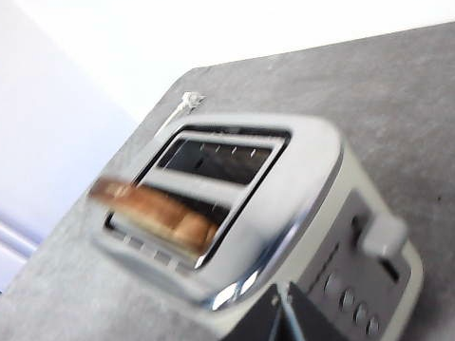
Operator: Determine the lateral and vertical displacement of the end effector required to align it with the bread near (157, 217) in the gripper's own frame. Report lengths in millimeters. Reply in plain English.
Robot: The in-plane displacement from the gripper axis to the bread near (157, 217) amounts to 84 mm left and 35 mm down.
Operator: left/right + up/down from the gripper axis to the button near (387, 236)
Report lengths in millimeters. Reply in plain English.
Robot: The in-plane displacement from the gripper axis to the button near (387, 236) amounts to 62 mm right and 35 mm down.
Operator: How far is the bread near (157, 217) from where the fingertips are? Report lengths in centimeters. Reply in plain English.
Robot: The Euclidean distance from the gripper fingertips to the bread near (157, 217) is 18.4 cm.
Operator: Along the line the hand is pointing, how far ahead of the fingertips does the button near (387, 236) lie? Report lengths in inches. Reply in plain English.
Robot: Moving straight along its axis, the tool tip reaches the level of the button near (387, 236) after 5.1 in.
